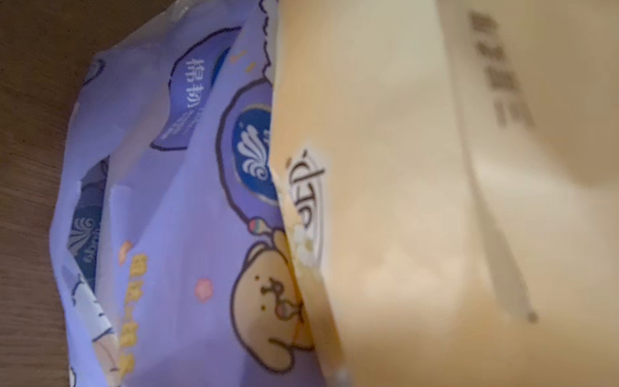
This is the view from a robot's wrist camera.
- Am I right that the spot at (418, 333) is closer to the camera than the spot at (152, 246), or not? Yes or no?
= yes
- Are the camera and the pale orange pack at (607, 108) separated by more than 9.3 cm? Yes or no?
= no
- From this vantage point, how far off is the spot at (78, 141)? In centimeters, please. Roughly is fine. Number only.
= 15
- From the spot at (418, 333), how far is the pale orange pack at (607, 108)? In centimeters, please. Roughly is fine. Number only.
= 3
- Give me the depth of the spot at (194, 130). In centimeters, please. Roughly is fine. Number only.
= 10
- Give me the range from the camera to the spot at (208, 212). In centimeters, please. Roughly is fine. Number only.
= 9
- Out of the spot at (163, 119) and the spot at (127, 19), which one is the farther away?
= spot at (127, 19)
